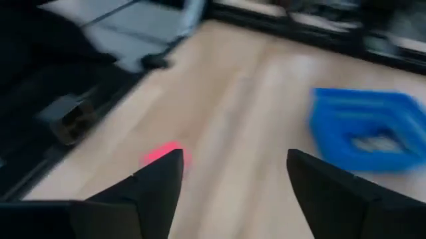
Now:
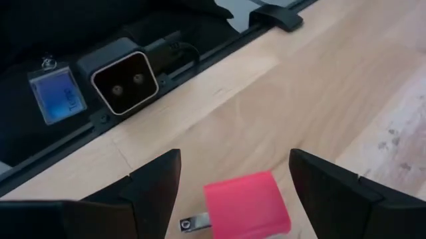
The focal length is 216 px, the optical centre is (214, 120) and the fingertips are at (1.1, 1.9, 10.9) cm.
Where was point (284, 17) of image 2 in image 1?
[161, 62]
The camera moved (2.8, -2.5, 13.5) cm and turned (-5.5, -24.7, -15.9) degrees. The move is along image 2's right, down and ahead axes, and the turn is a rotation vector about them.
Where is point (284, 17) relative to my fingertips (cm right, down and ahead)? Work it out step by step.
In image 1: (161, 62)
Lens distortion: small
Corrected for the turn = (161, 62) rotated by (5.5, 24.7, 15.9) degrees = (276, 39)
Shift in y = 39 − 17 = 22 px
Pixels from centre = 39 − 120 = -81 px
Depth = (focal length × move down − pixels from centre × move ahead) ÷ shift = (216 × (-2.5) − (-81) × 13.5) ÷ 22 = (-540 − (-1093.5)) ÷ 22 = 553.5 ÷ 22 = 25.2 cm
Right of the camera = (x − centre x) × depth ÷ focal length = (284 − 214) × 25.2 ÷ 216 = 8.2 cm
Down from the camera = (y − centre y) × depth ÷ focal length = (17 − 120) × 25.2 ÷ 216 = -12.0 cm
Offset = (right, down, depth) − fingertips = (8.2, -12.0, 25.2) − (1.1, 1.9, 10.9) = (7.1, -13.9, 14.3) cm
If I closed now, would that point be between the fingertips? no
